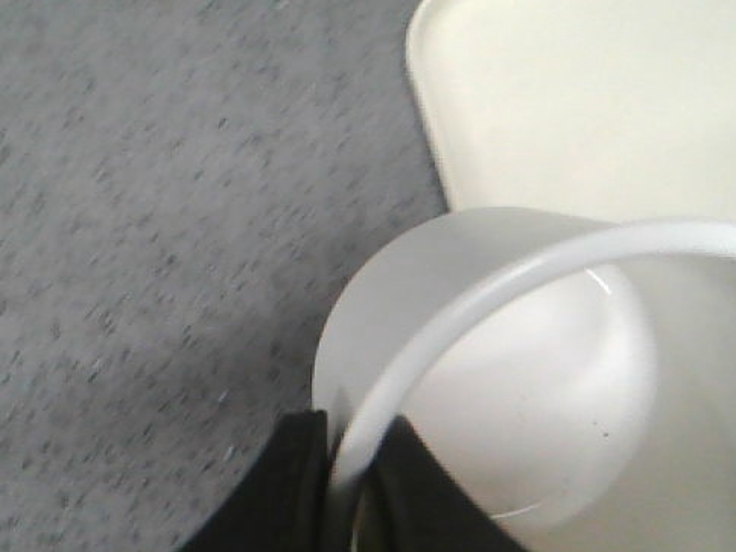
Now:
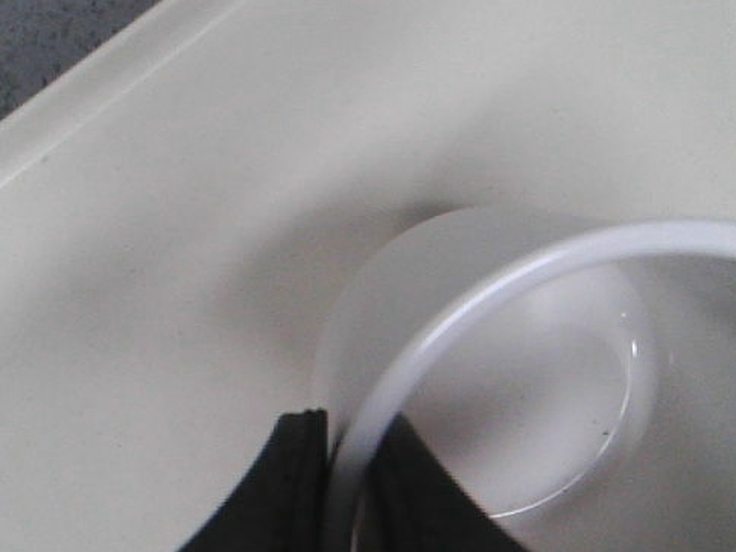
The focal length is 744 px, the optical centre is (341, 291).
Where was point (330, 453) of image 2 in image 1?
on the gripper
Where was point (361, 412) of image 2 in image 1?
moved
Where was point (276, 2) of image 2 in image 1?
out of view
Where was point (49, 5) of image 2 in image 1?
out of view
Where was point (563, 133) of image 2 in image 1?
out of view
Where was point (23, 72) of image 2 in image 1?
out of view
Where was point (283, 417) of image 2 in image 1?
on the gripper
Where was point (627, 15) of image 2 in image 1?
out of view
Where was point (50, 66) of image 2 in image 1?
out of view
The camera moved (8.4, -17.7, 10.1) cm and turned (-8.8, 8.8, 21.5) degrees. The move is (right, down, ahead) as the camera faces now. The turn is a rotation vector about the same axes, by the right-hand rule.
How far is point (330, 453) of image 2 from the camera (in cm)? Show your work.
Match in image 1: it moves with the camera, so can't triangulate
Depth ≈ 10.7 cm
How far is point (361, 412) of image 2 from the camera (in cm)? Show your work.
Match in image 1: it moved, so can't triangulate
Depth ≈ 10.0 cm
